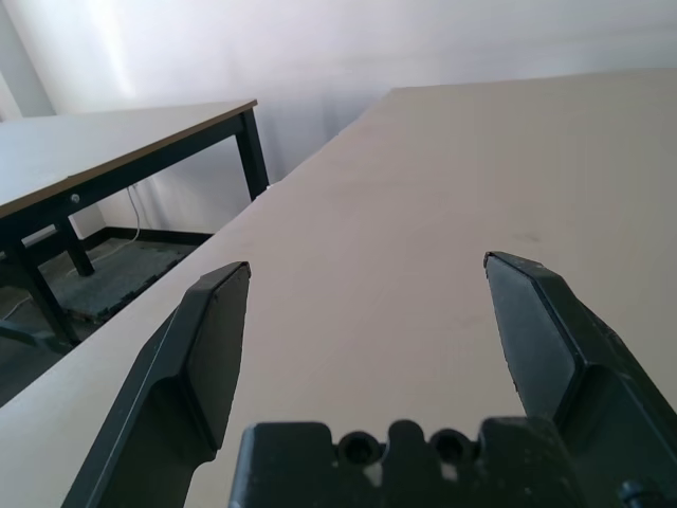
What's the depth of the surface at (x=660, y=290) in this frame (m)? 0.269
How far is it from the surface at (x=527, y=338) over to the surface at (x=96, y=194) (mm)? 912
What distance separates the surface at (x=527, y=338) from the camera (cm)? 9.4
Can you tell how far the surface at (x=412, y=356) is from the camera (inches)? 9.9
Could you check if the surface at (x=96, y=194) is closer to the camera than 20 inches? no
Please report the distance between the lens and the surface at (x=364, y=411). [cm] 22.0
